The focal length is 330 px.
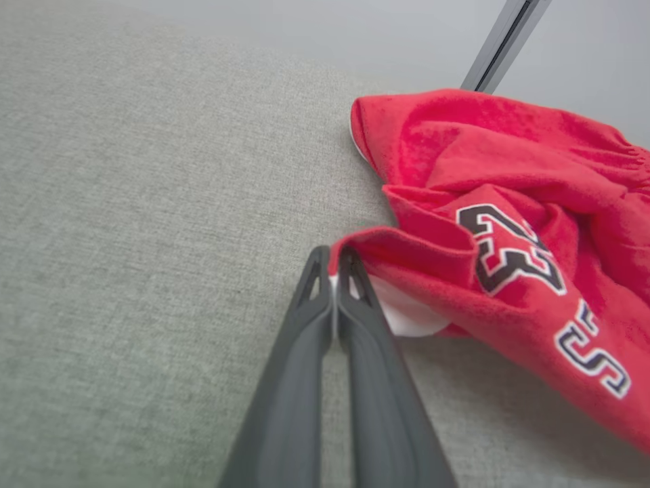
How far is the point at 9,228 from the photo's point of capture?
123mm

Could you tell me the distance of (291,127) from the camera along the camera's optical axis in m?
0.21

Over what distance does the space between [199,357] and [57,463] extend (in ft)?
0.14

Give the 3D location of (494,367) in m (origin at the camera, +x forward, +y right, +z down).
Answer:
(0.131, 0.069, 0.050)

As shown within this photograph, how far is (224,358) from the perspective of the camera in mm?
112

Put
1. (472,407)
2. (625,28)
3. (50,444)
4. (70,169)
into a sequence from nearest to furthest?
1. (50,444)
2. (472,407)
3. (70,169)
4. (625,28)

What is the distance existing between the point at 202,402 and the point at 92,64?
0.22 m

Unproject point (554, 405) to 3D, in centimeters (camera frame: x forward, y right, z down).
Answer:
(12.7, 9.2, 6.5)

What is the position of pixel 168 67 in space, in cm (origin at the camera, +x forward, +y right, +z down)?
(22.9, -10.9, -12.3)

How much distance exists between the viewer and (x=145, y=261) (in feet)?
0.41

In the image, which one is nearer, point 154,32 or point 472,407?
point 472,407

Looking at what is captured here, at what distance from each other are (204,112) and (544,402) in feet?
0.73

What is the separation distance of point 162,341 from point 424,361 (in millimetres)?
93

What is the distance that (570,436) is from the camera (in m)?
0.12

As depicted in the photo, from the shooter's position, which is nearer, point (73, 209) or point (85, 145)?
point (73, 209)

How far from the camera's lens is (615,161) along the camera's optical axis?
0.19 m

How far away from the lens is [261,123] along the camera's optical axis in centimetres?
20.3

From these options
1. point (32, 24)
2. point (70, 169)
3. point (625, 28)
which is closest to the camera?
point (70, 169)

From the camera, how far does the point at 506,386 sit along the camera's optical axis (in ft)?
0.42

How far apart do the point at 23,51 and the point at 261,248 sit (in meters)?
0.22

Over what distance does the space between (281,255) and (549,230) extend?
4.75 inches

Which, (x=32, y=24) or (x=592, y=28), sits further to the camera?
(x=592, y=28)

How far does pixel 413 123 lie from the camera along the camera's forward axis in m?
0.18
